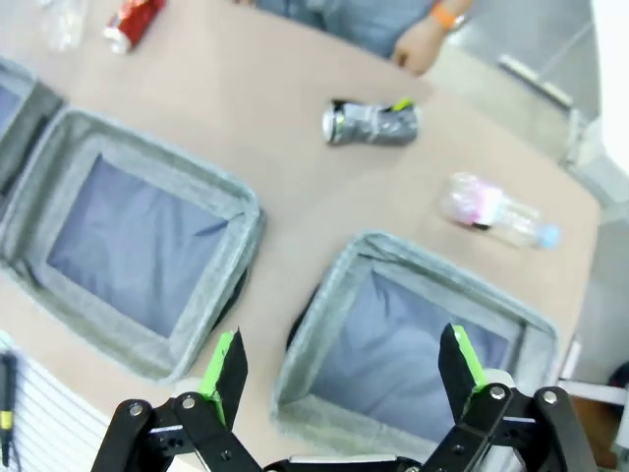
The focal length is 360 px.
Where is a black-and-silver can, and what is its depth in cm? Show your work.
Pixel: (372, 121)
Endpoints: (370, 105), (370, 144)
Apparent size = 144 - 105 = 39 px
True size ≈ 4.6 cm
Depth = focal length * true size / apparent size = 360 * 4.6 / 39 = 42.5 cm
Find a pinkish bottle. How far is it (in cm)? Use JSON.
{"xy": [490, 213], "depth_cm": 38.4}
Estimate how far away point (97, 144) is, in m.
0.401
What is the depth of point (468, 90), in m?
1.475
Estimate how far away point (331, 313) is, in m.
0.389
